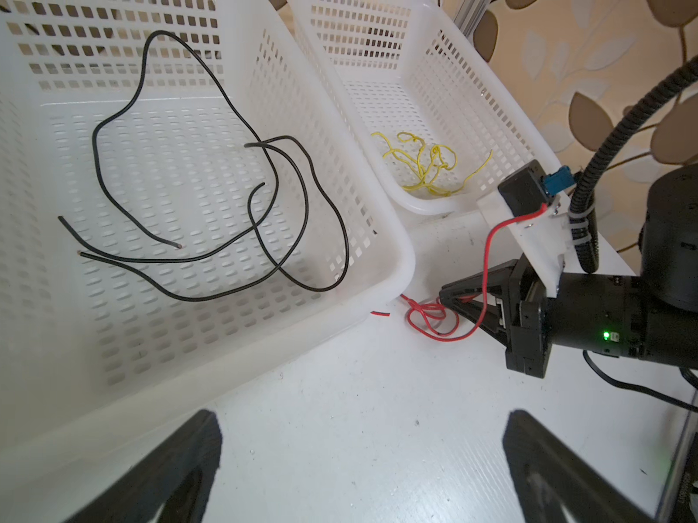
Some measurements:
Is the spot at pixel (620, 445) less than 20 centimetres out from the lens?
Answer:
Nope.
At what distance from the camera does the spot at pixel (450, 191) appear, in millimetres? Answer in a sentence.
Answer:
Seen from the camera, the spot at pixel (450, 191) lies at a depth of 422 millimetres.
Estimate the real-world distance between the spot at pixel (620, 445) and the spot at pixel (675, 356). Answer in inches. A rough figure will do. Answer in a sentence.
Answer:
Going straight from the spot at pixel (620, 445) to the spot at pixel (675, 356) covers 9 inches.
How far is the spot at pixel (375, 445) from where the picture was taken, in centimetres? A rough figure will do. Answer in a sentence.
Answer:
Relative to the camera, the spot at pixel (375, 445) sits at a depth of 25 centimetres.
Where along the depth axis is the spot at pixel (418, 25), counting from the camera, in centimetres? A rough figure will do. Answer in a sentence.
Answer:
The spot at pixel (418, 25) sits 46 centimetres from the camera.
